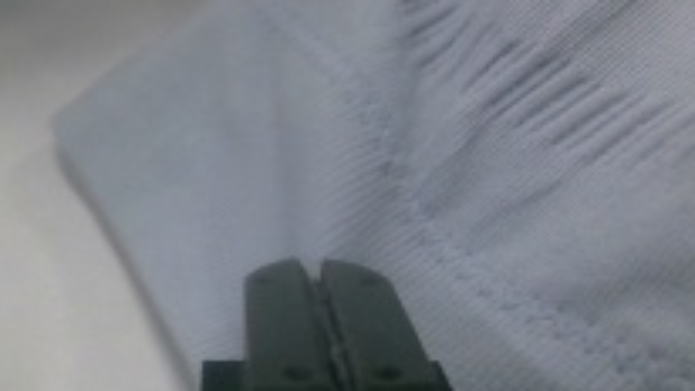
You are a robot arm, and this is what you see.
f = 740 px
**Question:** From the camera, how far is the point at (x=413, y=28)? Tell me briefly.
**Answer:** About 16.7cm from the camera.

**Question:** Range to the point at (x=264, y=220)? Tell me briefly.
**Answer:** Depth: 14.9cm.

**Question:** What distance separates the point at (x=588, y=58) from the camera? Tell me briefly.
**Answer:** Roughly 14.6cm.

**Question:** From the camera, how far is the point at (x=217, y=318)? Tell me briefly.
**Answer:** 13.6cm, roughly.

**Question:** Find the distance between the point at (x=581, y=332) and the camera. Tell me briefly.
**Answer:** I'd say 11.0cm.

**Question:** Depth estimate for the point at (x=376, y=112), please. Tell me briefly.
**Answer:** Roughly 15.5cm.

